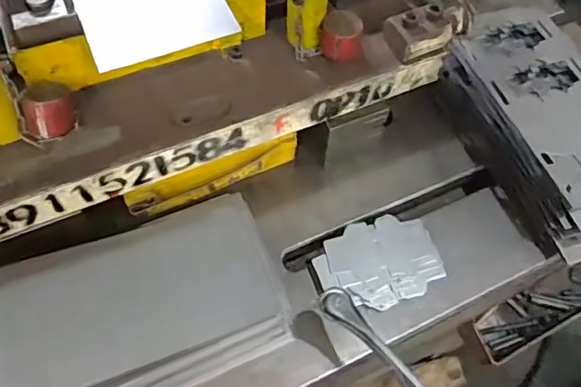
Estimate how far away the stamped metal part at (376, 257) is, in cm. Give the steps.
Endpoints: (323, 270), (446, 270)
Physical size ≈ 12.7 cm
Apparent size = 446 - 323 = 123 px
Focal length ≈ 540 px
Distance from the camera = focal length · physical size / apparent size = 540 · 12.7 / 123 = 55.8 cm
